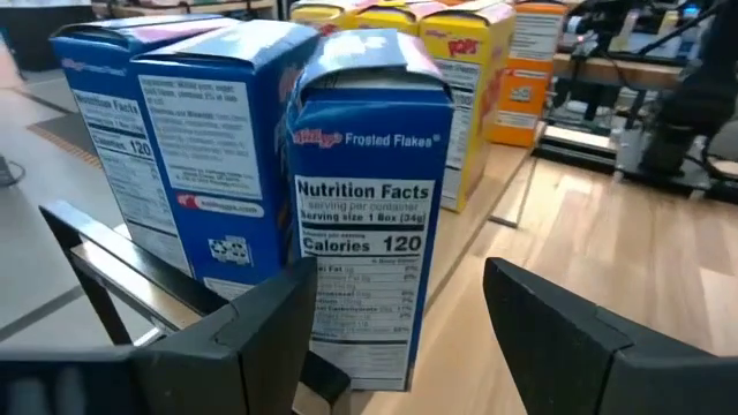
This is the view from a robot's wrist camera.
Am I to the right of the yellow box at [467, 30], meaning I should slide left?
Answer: no
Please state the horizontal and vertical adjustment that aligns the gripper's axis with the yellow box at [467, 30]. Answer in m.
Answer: right by 0.042 m / up by 0.079 m
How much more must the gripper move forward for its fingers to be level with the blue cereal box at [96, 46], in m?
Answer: 0.051 m
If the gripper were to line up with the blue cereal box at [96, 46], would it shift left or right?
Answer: left
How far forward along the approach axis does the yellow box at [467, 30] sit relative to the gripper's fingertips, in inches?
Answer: 5.1 in
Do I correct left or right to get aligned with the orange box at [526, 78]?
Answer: right
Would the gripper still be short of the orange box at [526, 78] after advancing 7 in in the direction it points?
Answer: yes
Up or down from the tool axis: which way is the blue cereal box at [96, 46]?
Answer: up
